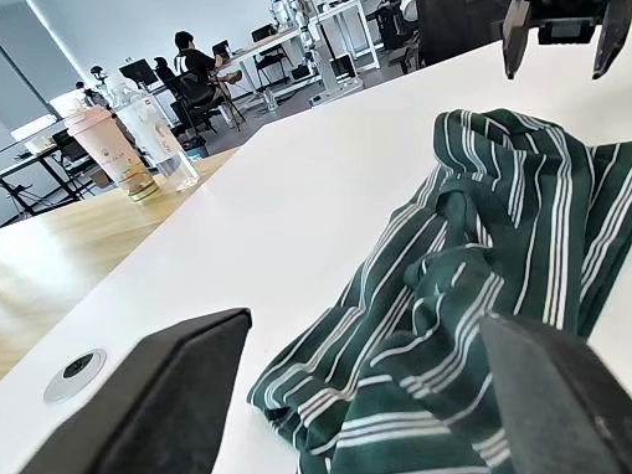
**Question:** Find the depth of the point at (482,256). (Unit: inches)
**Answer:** 8.7 in

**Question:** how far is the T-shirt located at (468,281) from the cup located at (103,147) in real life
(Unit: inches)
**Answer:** 29.5 in

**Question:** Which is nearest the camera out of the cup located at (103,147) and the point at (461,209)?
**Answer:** the point at (461,209)

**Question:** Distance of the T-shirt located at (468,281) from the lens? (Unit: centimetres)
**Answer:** 20.3 cm

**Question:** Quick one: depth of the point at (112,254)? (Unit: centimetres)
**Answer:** 59.7 cm

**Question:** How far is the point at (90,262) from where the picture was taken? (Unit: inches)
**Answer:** 23.9 in

